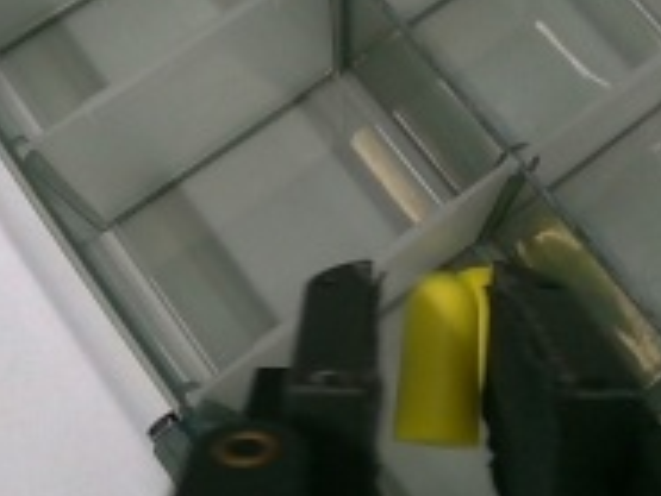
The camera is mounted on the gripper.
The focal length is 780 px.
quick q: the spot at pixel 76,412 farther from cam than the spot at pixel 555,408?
Yes.

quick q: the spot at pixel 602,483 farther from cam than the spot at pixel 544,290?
No.

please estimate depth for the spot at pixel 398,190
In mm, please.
About 163 millimetres.

